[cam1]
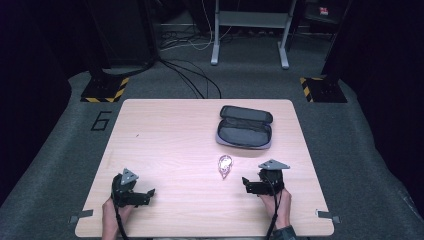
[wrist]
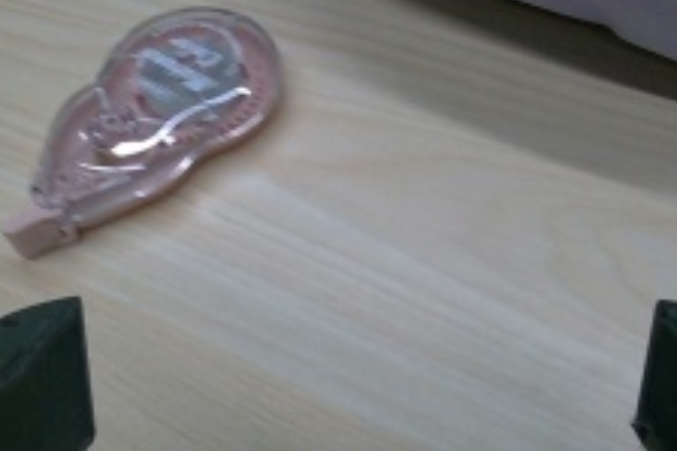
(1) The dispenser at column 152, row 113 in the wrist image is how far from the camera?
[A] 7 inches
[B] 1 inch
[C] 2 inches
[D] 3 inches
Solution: A
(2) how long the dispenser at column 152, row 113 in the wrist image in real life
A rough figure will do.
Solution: 3 inches
